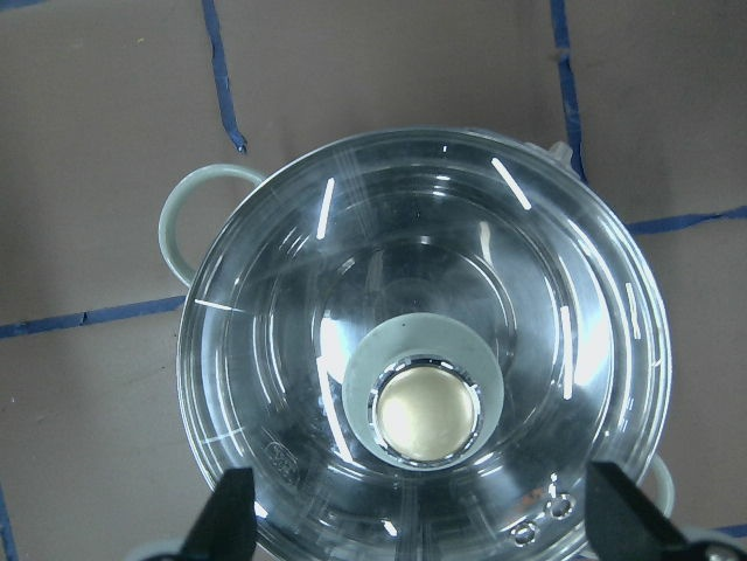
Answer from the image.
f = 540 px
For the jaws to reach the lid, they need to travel 0.008 metres right, 0.033 metres up and 0.076 metres forward.
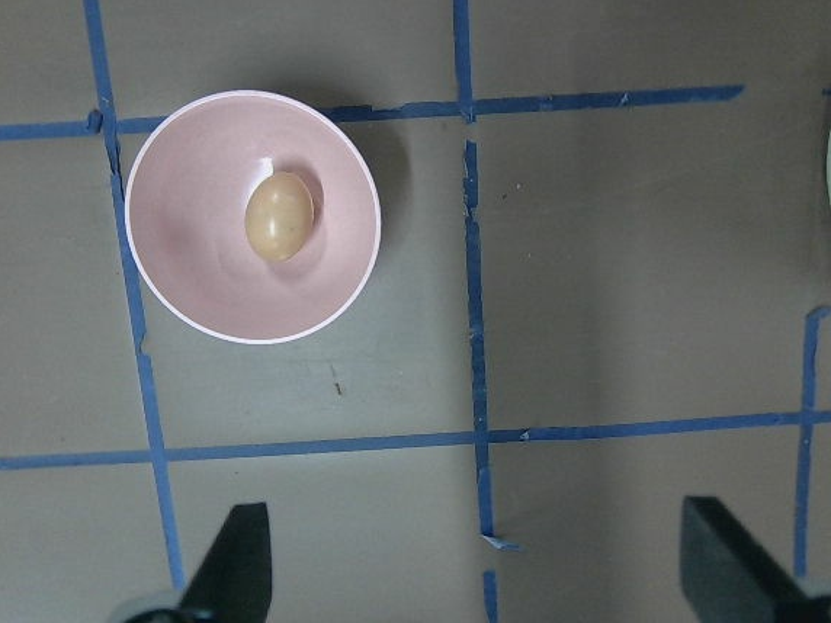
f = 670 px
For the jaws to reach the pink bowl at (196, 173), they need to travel 0.153 metres left, 0.094 metres up and 0.278 metres forward.
